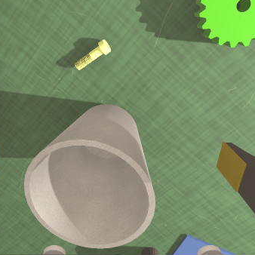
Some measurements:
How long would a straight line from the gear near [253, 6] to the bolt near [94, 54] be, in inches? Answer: Around 3.6 inches
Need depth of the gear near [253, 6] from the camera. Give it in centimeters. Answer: Around 15.1 centimeters
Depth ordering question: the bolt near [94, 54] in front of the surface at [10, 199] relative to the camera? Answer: Yes
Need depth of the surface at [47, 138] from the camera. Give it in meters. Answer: Around 0.208 meters
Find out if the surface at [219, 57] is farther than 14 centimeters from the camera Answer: Yes
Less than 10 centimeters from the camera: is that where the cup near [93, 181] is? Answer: No
